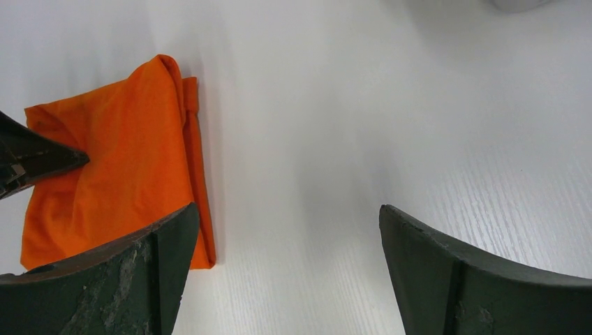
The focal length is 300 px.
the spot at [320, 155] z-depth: 25.4 centimeters
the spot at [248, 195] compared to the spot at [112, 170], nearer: the spot at [248, 195]
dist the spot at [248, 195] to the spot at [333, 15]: 17.8 centimeters
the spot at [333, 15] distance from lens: 26.8 centimeters
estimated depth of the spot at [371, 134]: 24.2 centimeters
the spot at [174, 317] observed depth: 12.0 centimeters
